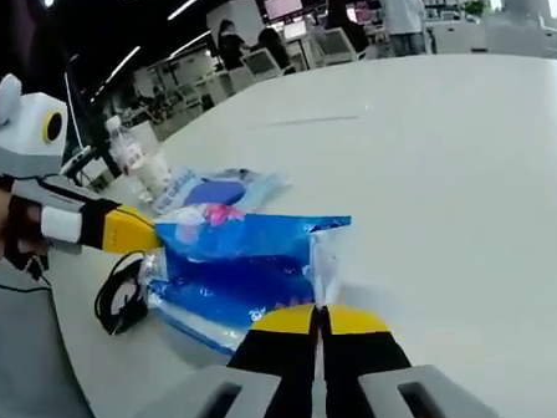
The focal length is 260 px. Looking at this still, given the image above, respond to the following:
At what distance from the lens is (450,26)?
179.1 centimetres

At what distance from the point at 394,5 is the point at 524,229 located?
2.659m

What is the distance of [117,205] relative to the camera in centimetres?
17.1

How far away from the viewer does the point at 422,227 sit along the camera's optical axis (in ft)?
0.660

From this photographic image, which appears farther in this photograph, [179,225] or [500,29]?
[500,29]

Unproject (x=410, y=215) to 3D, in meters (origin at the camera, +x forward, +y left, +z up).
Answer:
(0.216, -0.119, -0.008)

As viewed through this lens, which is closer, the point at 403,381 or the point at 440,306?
the point at 403,381

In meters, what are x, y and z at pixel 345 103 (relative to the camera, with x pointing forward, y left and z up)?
(0.509, -0.136, 0.221)

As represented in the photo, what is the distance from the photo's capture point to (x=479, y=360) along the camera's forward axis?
103 millimetres

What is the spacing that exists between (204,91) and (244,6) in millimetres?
2314

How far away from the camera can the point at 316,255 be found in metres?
0.130

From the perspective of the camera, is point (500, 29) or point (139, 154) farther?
point (500, 29)

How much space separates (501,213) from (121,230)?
0.305 metres

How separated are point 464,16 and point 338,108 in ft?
10.258

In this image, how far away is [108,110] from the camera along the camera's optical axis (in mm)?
4620

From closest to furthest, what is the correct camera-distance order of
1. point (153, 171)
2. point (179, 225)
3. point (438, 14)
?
point (179, 225), point (153, 171), point (438, 14)

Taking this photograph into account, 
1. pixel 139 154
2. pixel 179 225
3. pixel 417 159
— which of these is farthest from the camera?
pixel 139 154

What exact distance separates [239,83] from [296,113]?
3.267 metres

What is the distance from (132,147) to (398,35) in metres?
2.684

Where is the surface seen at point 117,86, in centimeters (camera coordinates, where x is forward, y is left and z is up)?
(457.1, 369.5, 256.6)

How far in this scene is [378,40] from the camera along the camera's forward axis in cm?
238.3

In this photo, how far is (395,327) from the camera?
5.82 inches

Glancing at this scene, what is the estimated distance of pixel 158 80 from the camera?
4989 mm
